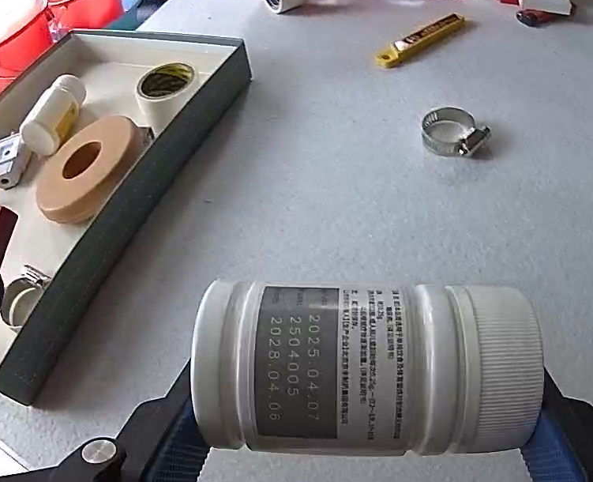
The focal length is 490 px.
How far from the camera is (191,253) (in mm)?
278

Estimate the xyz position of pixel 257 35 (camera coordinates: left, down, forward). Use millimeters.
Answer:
(40, -184, 414)

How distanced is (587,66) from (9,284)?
1.498 feet

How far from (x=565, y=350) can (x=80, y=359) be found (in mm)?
254

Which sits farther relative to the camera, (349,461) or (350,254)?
(350,254)

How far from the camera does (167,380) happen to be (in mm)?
233

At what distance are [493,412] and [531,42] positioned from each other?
382mm

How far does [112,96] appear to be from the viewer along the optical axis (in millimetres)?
379

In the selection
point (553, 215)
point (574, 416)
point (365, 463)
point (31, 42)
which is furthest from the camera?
point (31, 42)

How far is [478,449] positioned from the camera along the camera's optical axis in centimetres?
8.8

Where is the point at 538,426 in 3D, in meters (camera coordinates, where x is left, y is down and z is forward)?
(-0.048, 0.038, 0.084)

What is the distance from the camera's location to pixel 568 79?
0.33 metres

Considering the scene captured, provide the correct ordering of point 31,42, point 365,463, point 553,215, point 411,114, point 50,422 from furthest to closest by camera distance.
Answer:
point 31,42
point 411,114
point 553,215
point 50,422
point 365,463

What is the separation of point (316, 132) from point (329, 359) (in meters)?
0.25

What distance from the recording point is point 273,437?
9.0 cm

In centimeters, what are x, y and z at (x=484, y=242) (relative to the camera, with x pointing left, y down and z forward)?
(-10.3, 0.1, 25.3)

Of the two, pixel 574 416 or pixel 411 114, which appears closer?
pixel 574 416

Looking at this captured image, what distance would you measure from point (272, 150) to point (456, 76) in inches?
6.09

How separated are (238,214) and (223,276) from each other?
43 millimetres

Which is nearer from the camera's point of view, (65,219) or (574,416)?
(574,416)

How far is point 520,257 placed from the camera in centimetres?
24.4

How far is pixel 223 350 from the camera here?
92mm

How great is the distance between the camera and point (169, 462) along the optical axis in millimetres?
82
